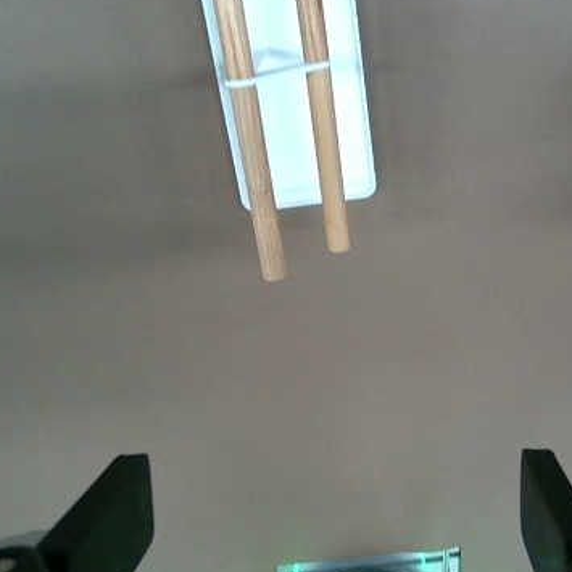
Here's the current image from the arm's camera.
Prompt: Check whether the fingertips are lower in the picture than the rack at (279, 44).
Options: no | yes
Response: yes

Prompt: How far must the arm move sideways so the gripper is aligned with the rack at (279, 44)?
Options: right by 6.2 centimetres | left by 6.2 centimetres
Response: left by 6.2 centimetres

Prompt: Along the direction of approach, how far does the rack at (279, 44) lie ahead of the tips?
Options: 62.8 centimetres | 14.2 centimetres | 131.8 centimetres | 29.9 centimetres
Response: 29.9 centimetres

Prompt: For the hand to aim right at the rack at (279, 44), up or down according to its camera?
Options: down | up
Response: up

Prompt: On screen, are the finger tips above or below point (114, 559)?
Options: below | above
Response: above

